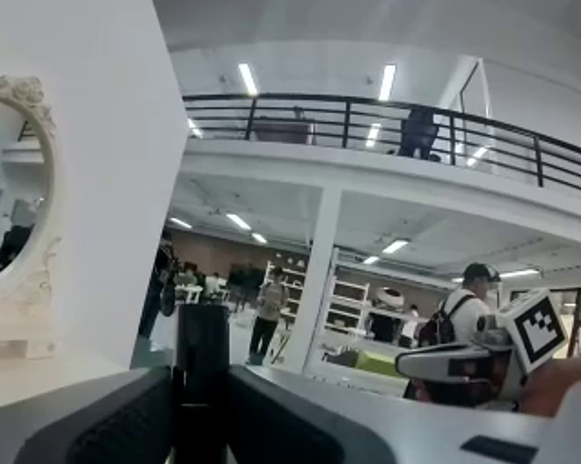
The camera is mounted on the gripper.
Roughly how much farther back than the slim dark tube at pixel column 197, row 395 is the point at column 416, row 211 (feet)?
11.4 ft
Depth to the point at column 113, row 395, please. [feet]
0.2 ft
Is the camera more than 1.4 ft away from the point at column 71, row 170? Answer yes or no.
yes
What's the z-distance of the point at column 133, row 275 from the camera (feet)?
4.1 ft
